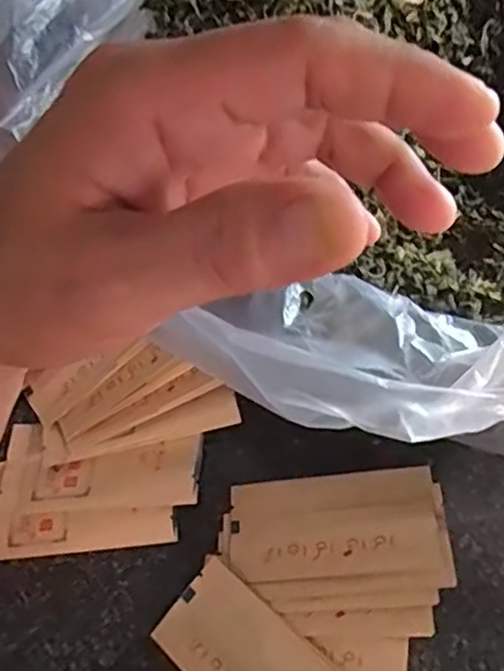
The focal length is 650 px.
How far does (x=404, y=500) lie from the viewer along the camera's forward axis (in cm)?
32.3

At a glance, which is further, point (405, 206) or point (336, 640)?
point (336, 640)

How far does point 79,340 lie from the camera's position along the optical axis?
0.150 meters

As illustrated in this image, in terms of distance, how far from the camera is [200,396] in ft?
1.192

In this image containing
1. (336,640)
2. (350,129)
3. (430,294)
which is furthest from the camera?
(336,640)

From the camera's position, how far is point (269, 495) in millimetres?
354

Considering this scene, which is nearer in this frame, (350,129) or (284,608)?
(350,129)

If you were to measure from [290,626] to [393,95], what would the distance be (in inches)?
10.62

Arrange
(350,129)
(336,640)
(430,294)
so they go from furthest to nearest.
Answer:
(336,640), (430,294), (350,129)

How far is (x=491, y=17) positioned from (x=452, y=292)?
0.153 m

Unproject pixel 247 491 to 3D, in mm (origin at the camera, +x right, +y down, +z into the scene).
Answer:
(-2, 87, 360)

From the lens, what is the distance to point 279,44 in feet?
0.458

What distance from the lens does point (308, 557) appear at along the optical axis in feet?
1.075

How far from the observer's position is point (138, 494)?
346mm

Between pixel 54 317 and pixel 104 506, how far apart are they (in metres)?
0.224

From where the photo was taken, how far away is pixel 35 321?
0.149 meters

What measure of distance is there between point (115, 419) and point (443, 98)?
0.271 metres

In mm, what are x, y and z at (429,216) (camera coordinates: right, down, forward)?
(52, -35, 187)

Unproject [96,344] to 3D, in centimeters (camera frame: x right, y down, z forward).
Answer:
(-3.6, 0.2, 15.1)

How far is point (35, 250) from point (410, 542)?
0.801 feet

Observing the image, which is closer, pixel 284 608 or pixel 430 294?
pixel 430 294

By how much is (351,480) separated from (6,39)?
25.4cm

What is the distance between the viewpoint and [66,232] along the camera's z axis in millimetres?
141
